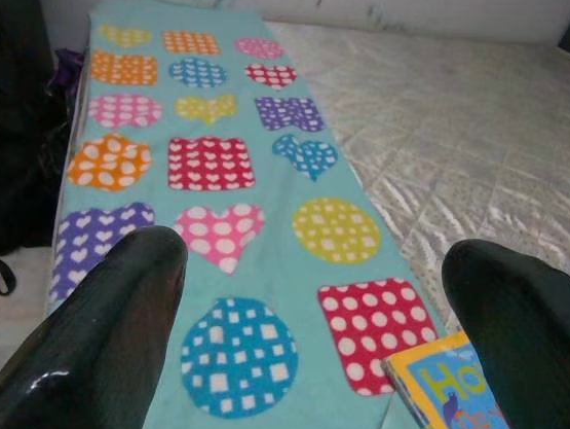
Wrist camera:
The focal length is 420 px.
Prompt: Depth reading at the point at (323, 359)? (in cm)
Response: I'd estimate 44.0 cm.

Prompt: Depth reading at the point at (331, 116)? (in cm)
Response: I'd estimate 87.9 cm.

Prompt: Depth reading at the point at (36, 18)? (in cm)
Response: I'd estimate 106.1 cm.

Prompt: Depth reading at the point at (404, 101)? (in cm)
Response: I'd estimate 100.3 cm.

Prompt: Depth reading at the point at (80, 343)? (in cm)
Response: I'd estimate 5.9 cm.

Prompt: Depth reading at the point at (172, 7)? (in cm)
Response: I'd estimate 117.2 cm.

